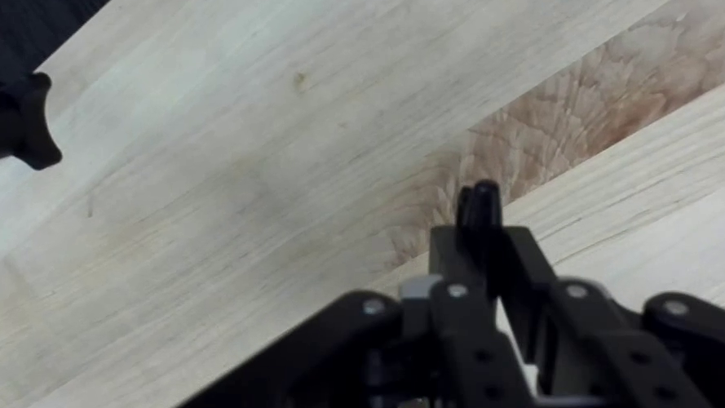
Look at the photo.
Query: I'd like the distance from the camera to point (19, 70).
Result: Roughly 132.8cm from the viewpoint.
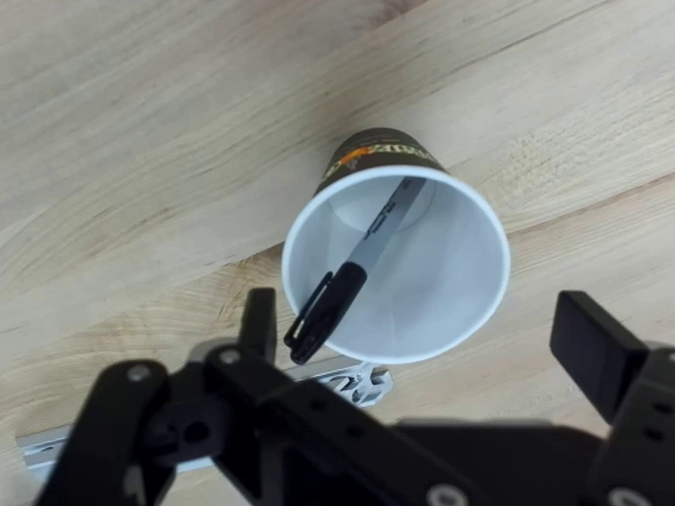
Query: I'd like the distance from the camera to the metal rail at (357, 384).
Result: Roughly 34.7cm from the viewpoint.
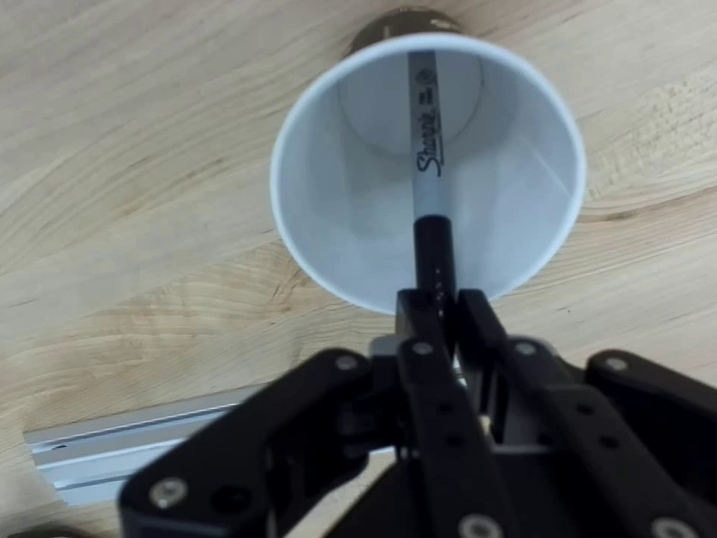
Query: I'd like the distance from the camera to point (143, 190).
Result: Roughly 27.9cm from the viewpoint.
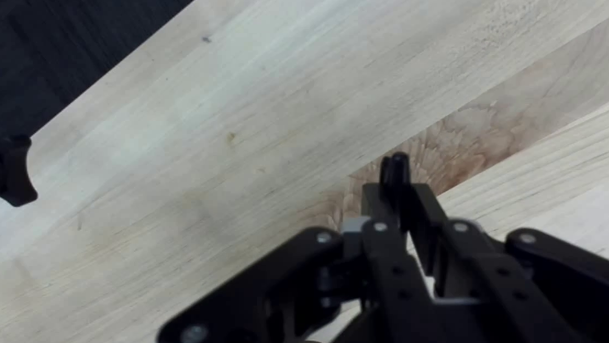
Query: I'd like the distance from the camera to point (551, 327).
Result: Roughly 7.5cm from the viewpoint.
